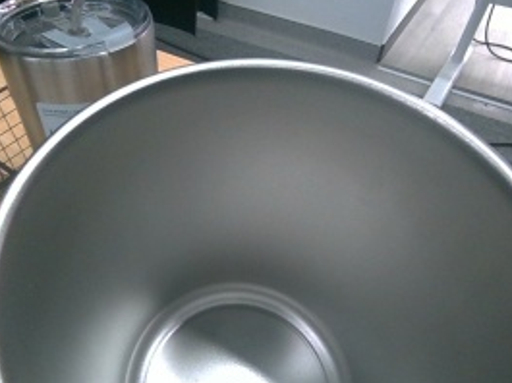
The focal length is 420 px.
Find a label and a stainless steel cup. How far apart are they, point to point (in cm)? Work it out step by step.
Label: at (55, 113), depth: about 22.2 cm
Stainless steel cup: at (66, 64), depth: about 20.7 cm
Difference in the image plane: about 2.4 cm
Depth difference = 22.2 - 20.7 = 1.5 cm
Straight-line distance = sqrt(difference in the image plane^2 + depth difference^2) = sqrt(2.4^2 + 1.5^2) = 2.8 cm
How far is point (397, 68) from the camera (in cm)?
170.2
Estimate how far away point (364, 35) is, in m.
1.73
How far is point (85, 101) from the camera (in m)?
0.22
